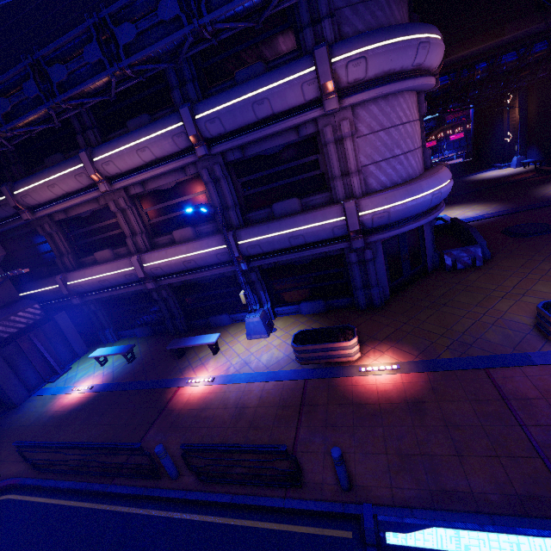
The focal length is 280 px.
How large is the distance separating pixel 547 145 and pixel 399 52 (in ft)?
93.4

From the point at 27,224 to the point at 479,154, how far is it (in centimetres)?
5139

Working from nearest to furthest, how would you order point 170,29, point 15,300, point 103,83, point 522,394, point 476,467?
1. point 476,467
2. point 522,394
3. point 170,29
4. point 103,83
5. point 15,300

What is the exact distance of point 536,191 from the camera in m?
19.8

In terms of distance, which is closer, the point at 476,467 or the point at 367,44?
the point at 476,467

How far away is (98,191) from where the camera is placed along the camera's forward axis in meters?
12.1

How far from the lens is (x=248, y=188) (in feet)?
37.9

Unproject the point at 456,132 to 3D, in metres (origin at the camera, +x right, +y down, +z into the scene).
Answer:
(36.63, -28.97, 55.69)

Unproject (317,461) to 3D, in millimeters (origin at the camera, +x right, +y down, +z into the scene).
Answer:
(976, 4355, 6438)

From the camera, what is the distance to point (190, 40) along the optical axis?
678cm

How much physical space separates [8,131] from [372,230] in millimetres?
12649

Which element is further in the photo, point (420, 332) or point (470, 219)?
point (470, 219)

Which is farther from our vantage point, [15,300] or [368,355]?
[15,300]

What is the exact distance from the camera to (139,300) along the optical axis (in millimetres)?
15375

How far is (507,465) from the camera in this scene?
5.33 m

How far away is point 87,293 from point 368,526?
15856mm

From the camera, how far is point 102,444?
714cm

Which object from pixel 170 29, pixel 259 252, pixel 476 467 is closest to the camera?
pixel 476 467

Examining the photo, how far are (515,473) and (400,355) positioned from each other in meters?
3.85

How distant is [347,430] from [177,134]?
1099cm

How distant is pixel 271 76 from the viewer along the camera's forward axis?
8781 mm

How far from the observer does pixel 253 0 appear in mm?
6473

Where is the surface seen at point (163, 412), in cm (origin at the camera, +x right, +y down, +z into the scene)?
(-387, 473, 949)
